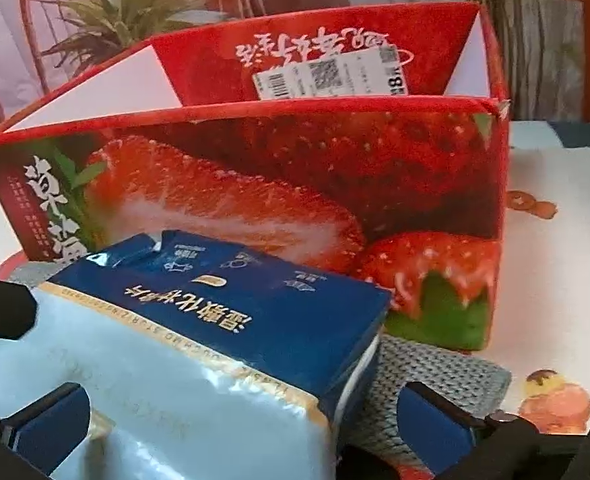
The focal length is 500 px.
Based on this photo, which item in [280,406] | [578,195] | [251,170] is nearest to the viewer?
[280,406]

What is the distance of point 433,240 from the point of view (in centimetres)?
20.5

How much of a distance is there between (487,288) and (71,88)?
1.072ft

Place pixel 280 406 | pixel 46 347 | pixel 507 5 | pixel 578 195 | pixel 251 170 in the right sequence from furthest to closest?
1. pixel 507 5
2. pixel 578 195
3. pixel 251 170
4. pixel 46 347
5. pixel 280 406

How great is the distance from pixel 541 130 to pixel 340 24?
22.2cm

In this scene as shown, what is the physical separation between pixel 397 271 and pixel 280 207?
0.194ft

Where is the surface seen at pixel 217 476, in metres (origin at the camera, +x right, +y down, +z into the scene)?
(-0.018, 0.058, 0.113)

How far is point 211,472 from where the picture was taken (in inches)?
4.47

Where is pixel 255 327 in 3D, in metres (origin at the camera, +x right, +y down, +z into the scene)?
(-0.012, 0.027, 0.153)

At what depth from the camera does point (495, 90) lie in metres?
0.182

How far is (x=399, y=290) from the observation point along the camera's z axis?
22.8 centimetres

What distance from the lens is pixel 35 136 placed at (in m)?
0.248

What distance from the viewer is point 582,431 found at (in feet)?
0.606

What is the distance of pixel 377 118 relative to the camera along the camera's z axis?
0.182m

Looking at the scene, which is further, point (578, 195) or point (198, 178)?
point (578, 195)

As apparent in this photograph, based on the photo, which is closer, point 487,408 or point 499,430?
point 499,430

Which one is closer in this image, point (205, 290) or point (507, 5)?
point (205, 290)

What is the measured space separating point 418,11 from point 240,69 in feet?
0.540

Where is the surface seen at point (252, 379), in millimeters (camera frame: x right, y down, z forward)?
(-11, 36, 124)

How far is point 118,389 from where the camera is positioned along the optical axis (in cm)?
13.5

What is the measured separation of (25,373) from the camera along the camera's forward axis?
0.157 m

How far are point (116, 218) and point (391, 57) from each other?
25.0cm

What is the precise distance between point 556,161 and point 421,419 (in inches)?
13.38
